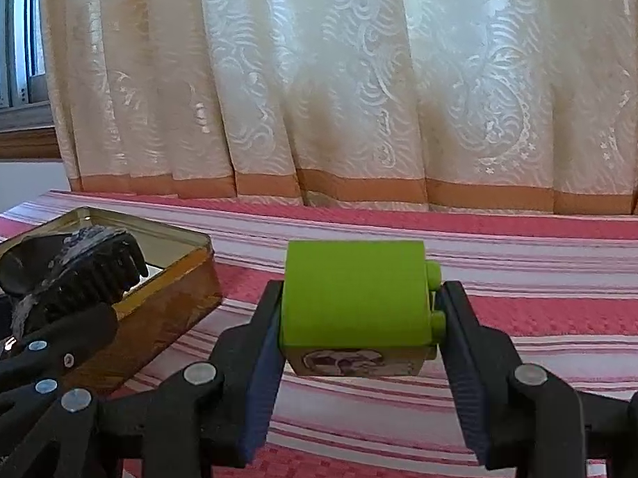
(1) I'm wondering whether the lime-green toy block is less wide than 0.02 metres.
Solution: Nope.
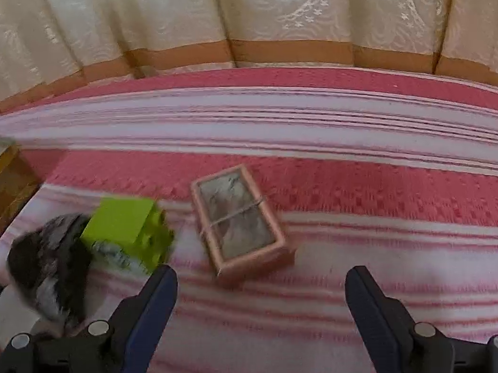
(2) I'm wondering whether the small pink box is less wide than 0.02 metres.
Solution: Nope.
